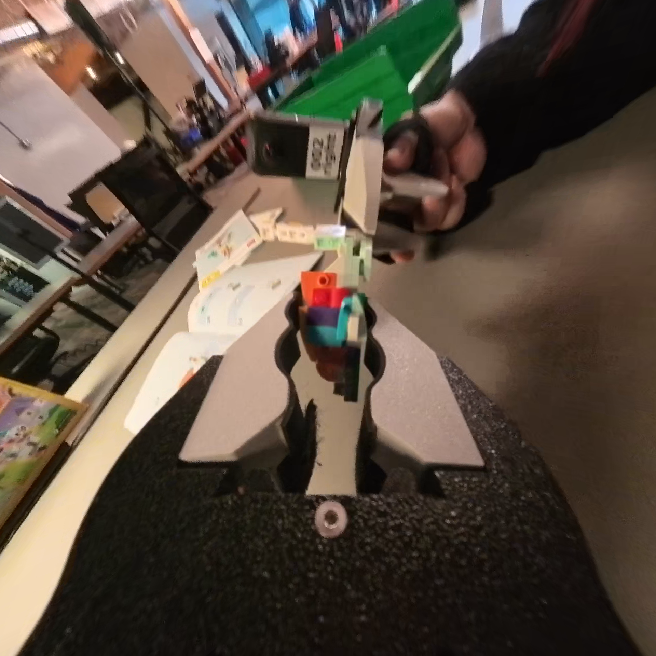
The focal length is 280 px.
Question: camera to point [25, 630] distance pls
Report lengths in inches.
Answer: Approx. 8.2 inches

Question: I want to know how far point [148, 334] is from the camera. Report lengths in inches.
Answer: Approx. 17.0 inches

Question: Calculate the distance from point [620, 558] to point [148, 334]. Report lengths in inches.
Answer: Approx. 20.3 inches

